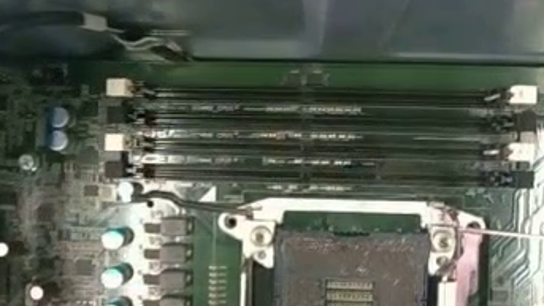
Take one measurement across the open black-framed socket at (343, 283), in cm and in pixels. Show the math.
Real size ≈ 9.3 cm
Edges: (243, 274), (483, 296)
Size in the image = √((483 - 243)² + (296 - 274)²) = 241 px
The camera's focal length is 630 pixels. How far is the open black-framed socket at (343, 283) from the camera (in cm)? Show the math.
Depth = focal length · real size / size in the image = 630 · 9.3 / 241 = 24.3 cm
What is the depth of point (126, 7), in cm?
18.9
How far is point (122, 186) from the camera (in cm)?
24.2
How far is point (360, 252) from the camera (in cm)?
24.3
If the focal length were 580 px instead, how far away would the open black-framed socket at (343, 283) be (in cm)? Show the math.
Depth = focal length · real size / size in the image = 580 · 9.3 / 241 = 22.4 cm
